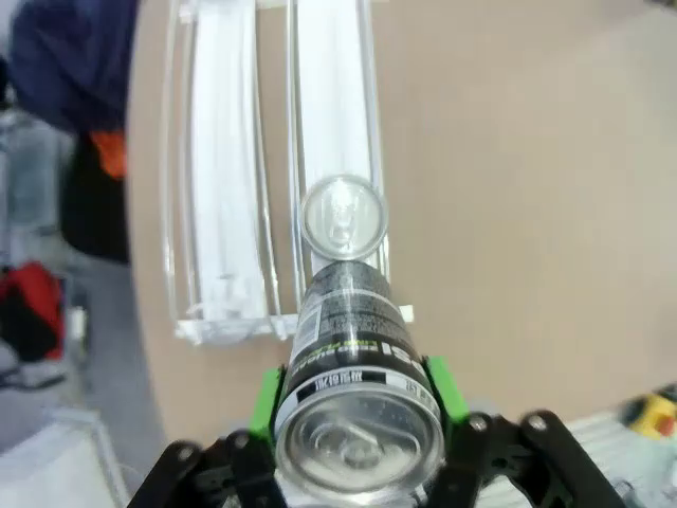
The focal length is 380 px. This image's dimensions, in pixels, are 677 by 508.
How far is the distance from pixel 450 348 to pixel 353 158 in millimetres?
223

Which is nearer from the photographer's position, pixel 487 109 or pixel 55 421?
pixel 487 109

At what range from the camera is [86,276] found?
1290 millimetres

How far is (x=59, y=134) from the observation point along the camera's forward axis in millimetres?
1121

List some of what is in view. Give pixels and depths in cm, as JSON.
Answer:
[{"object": "can", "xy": [355, 348], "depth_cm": 12.1}]

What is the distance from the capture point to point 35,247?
49.91 inches

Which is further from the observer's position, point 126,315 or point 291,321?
point 126,315

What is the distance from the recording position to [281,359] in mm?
391

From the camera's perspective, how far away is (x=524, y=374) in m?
0.397

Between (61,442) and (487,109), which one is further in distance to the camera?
(61,442)

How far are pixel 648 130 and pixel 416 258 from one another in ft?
1.264

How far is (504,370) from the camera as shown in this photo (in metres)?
0.397

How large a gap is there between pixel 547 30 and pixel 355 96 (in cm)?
27.2

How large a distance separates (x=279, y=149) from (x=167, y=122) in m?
0.135

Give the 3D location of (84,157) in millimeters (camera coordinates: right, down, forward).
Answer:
(-718, -321, 844)

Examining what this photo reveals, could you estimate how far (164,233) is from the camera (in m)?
0.378

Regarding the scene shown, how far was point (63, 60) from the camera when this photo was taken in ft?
1.847

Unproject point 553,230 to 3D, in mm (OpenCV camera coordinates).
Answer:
(234, -50, 386)
